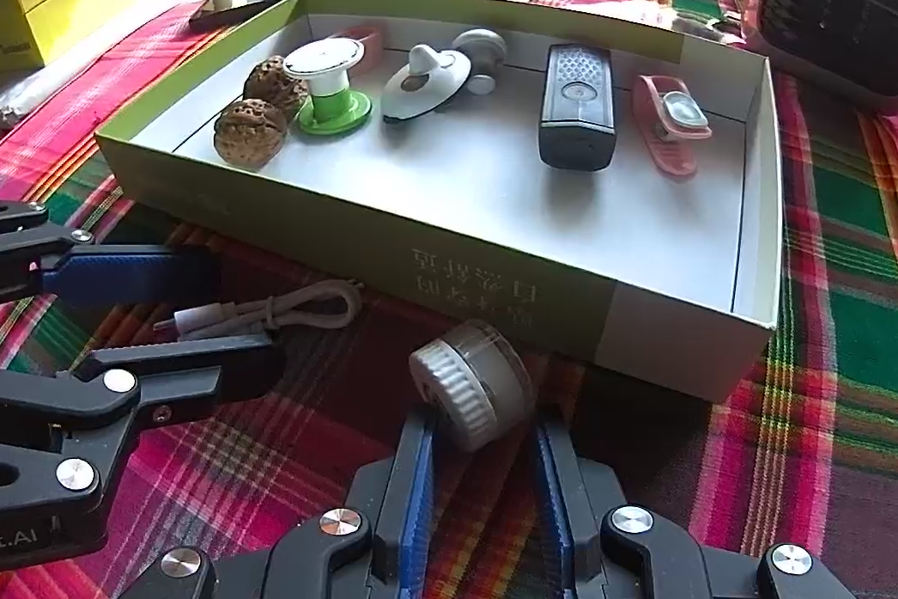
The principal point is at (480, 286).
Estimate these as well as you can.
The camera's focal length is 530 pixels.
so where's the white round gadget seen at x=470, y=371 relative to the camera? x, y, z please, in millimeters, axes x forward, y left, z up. (113, 2, -18)
